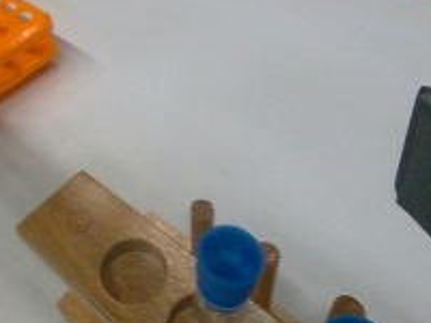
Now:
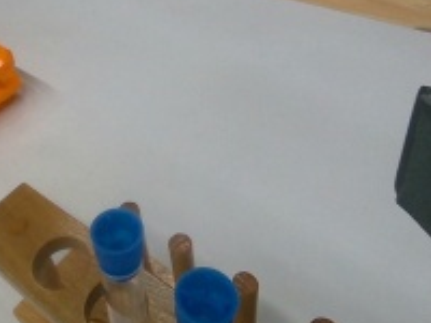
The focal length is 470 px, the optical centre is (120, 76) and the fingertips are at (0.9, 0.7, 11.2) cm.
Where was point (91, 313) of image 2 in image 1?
out of view
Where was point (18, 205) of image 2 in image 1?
[77, 197]
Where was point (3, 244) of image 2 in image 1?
[63, 243]
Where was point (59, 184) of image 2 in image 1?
[102, 164]
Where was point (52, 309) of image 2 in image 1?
out of view
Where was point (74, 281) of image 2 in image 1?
[149, 293]
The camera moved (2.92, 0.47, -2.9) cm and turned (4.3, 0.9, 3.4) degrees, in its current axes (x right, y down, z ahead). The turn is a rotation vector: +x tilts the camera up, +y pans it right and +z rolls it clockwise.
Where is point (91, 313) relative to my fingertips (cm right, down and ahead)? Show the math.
Match in image 1: out of view, so can't triangulate
Estimated depth: about 16.9 cm
Right of the camera = (x - centre x) * depth / focal length = (91 - 120) * 16.9 / 470 = -1.0 cm
Down from the camera = (y - centre y) * depth / focal length = (313 - 76) * 16.9 / 470 = 8.5 cm
Offset = (right, down, depth) - fingertips = (-1.0, 8.5, 16.9) - (0.9, 0.7, 11.2) = (-1.9, 7.8, 5.7) cm
Would the fingertips close on that exact spot? no
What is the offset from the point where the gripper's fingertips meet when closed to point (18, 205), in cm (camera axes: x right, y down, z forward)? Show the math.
Match in image 1: (77, 197)
Lens distortion: small
Corrected for the turn = (77, 197) rotated by (-4.3, -0.9, -3.4) degrees = (77, 238)
Shift in x = 77 - 18 = 59 px
Pixels from centre = 77 - 120 = -43 px
Depth = (focal length * move right - pixels from centre * move ahead) / shift = (470 * 2.92 - (-43) * (-2.9)) / 59 = (1372.4 - 124.7) / 59 = 1247.7 / 59 = 21.1 cm
Right of the camera = (x - centre x) * depth / focal length = (18 - 120) * 21.1 / 470 = -4.6 cm
Down from the camera = (y - centre y) * depth / focal length = (205 - 76) * 21.1 / 470 = 5.8 cm
Offset = (right, down, depth) - fingertips = (-4.6, 5.8, 21.1) - (0.9, 0.7, 11.2) = (-5.5, 5.1, 9.9) cm
Would the fingertips close on that exact spot? no
